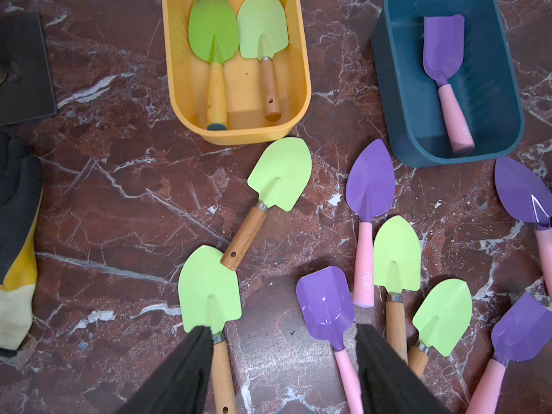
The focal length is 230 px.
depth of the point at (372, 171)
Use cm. 33.0 cm.
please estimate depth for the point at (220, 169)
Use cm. 32.7 cm.
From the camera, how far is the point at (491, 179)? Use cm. 35.4 cm.
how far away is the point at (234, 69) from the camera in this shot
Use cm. 33.8 cm.
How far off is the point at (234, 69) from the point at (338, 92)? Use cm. 15.8 cm.
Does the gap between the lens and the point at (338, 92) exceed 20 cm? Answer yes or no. Yes.
